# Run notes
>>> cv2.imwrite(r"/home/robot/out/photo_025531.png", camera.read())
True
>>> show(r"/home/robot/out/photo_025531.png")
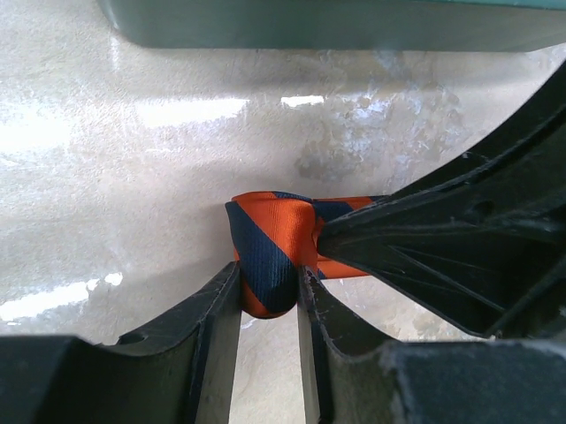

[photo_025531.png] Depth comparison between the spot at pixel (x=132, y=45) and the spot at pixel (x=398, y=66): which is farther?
The spot at pixel (x=398, y=66)
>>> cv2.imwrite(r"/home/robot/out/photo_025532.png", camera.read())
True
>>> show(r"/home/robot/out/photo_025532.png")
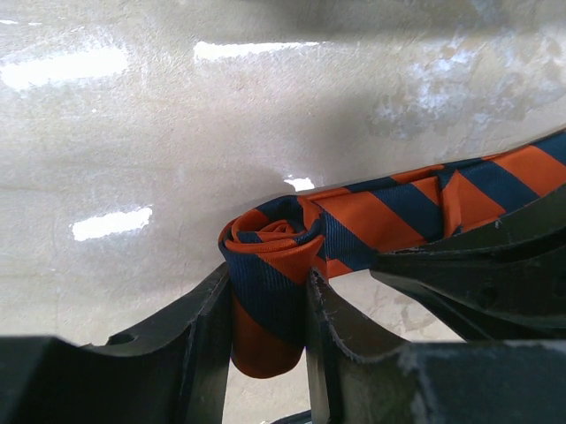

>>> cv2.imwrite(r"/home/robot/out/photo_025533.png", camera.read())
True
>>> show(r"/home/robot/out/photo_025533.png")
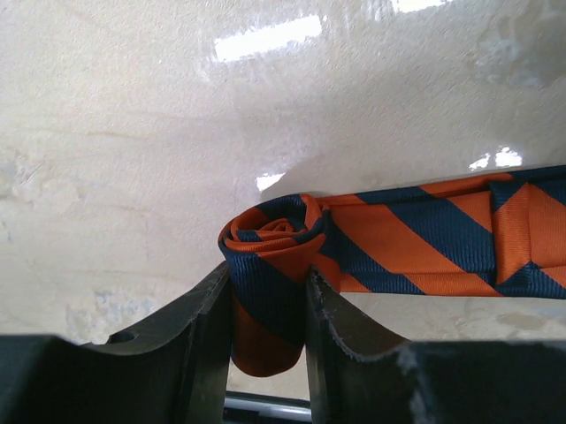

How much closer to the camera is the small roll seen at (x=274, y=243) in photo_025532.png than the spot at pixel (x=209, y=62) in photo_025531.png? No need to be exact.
50 millimeters
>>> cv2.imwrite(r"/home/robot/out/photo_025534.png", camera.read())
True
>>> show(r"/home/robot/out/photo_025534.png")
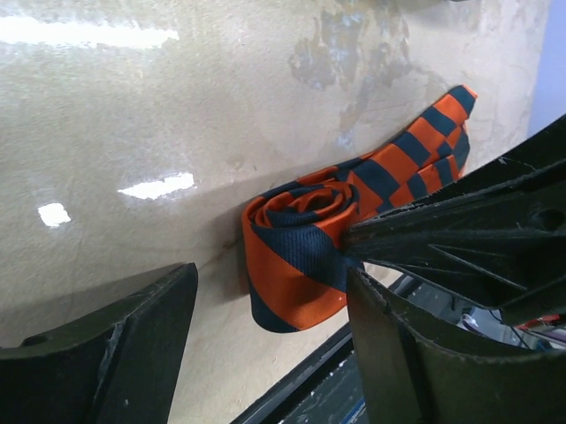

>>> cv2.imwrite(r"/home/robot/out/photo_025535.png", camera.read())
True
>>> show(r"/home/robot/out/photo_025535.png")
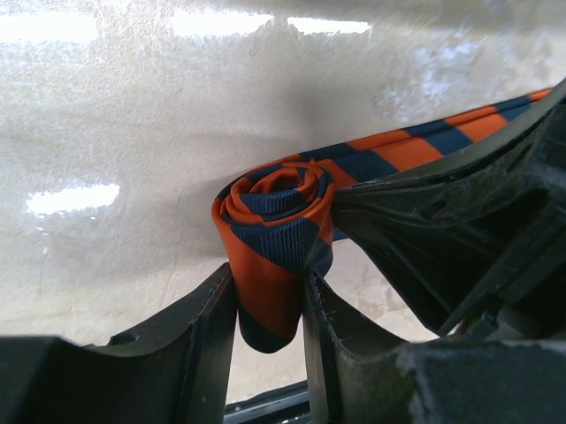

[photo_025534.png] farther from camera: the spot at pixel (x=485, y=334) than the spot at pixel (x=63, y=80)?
Yes
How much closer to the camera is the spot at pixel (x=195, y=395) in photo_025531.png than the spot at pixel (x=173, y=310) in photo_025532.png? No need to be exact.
23 millimeters
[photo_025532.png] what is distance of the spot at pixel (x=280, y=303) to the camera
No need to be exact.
119 millimeters
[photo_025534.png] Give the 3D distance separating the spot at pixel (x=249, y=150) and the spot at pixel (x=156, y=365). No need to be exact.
99 millimeters
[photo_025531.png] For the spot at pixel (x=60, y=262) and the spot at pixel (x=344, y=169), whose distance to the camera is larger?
The spot at pixel (x=344, y=169)
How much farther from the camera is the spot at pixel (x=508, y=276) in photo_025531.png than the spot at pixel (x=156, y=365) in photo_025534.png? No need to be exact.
22 millimeters
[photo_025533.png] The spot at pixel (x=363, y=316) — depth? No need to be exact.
90 millimeters
